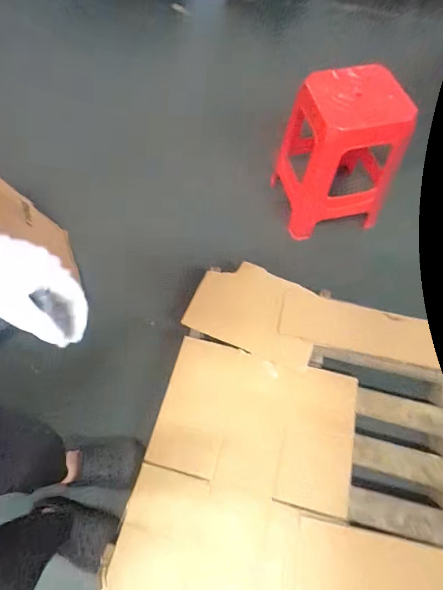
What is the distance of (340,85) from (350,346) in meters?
0.90

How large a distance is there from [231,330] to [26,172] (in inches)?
56.72

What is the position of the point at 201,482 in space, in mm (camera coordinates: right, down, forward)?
(-56, 510, 910)

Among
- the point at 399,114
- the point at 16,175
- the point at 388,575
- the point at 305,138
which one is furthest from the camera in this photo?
the point at 16,175

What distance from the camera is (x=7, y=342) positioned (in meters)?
1.09

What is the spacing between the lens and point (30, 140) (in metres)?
1.62

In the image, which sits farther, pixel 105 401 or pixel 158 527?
pixel 105 401

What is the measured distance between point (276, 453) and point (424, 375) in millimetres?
515

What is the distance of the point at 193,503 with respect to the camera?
903mm

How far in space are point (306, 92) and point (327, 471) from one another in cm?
126.0

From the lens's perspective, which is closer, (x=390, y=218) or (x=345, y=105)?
(x=345, y=105)

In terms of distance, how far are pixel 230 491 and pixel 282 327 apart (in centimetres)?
49.5

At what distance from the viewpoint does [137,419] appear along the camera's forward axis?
3.725ft

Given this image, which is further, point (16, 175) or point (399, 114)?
point (16, 175)

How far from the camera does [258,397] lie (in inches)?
39.79

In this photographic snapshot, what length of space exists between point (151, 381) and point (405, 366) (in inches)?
33.11

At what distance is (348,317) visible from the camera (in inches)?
43.33

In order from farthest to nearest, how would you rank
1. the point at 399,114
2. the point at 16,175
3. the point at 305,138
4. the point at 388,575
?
1. the point at 16,175
2. the point at 305,138
3. the point at 399,114
4. the point at 388,575

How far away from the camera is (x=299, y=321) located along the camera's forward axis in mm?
1101

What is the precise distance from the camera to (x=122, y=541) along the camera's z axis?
863 millimetres

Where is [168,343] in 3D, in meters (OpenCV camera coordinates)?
(-0.197, 0.179, 1.241)

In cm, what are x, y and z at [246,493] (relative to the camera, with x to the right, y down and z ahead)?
(6.8, 53.3, 90.0)

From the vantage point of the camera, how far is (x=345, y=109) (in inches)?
46.00
